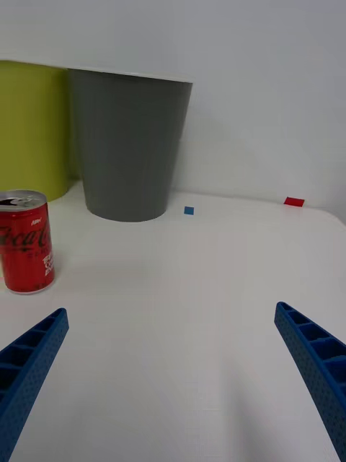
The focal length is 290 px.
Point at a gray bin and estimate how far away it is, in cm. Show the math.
Location: (126, 143)
Endpoints: (113, 219), (130, 76)
Apparent size = sqrt((130 - 113)^2 + (219 - 76)^2) = 144 px
Physical size: about 22.5 cm
Distance from the camera = focal length * physical size / apparent size = 290 * 22.5 / 144 = 45.3 cm
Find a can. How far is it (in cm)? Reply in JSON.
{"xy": [25, 244], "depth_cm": 27.9}
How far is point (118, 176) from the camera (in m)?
0.451
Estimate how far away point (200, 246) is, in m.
0.449
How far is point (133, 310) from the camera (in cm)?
30.7
